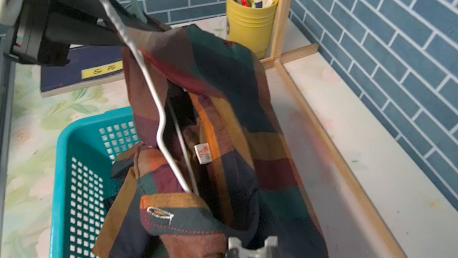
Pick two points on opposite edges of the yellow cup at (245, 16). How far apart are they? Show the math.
Physical span ≈ 10.6 cm
Endpoints: (226, 13), (273, 22)
Apparent span = √((273 − 226)² + (22 − 13)²) = 48 px
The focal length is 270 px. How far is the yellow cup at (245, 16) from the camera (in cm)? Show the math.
Depth = focal length × physical span / apparent span = 270 × 10.6 / 48 = 59.6 cm
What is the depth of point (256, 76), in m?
0.374
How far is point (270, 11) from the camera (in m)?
0.592
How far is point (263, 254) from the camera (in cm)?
8.8
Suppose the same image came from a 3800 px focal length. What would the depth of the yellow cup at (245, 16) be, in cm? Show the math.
Depth = focal length × physical span / apparent span = 3800 × 10.6 / 48 = 839.2 cm
